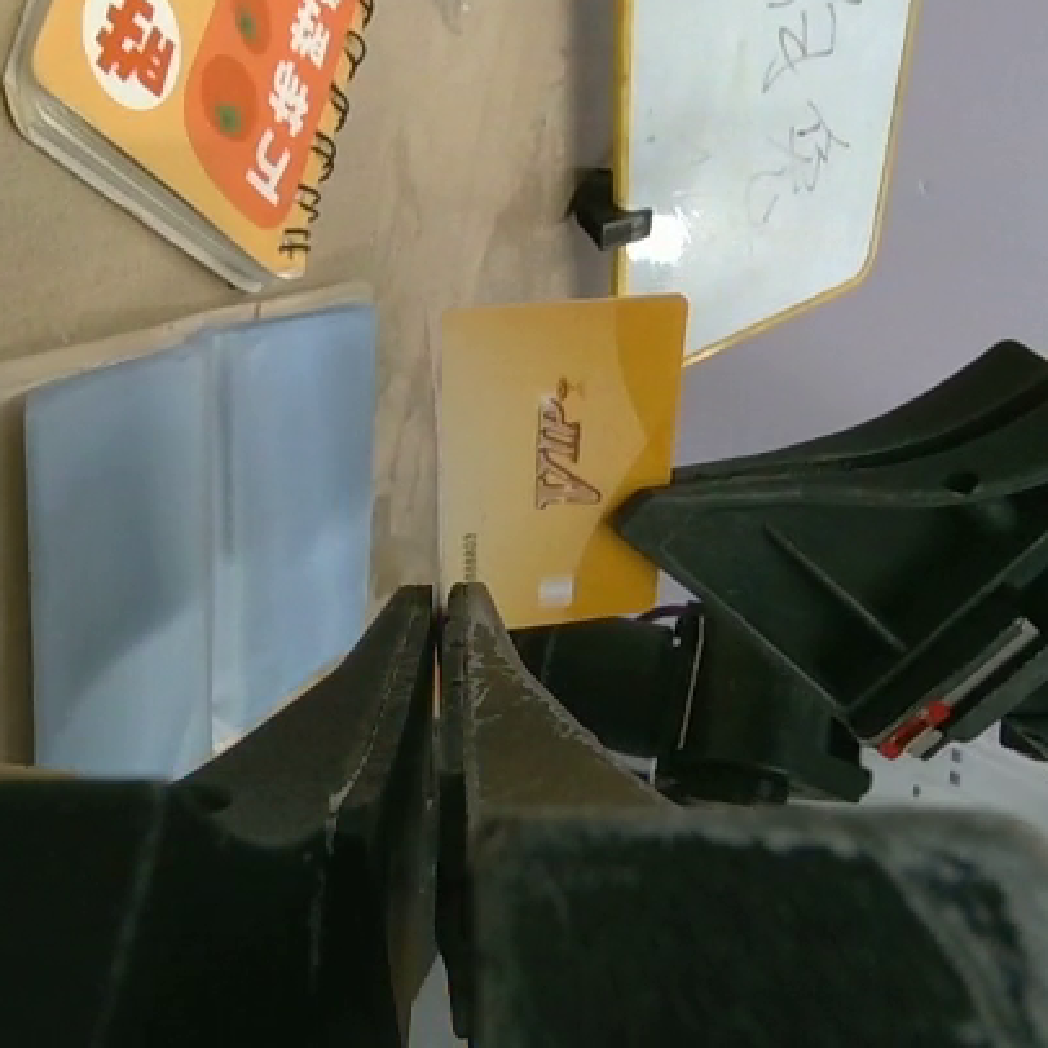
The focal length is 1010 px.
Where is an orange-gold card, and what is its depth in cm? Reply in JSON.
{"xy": [562, 389], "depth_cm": 21.8}
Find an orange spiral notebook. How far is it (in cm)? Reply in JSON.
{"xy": [187, 53], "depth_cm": 17.8}
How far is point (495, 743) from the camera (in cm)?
8.7
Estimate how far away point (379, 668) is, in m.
0.107
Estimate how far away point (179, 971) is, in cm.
3.4
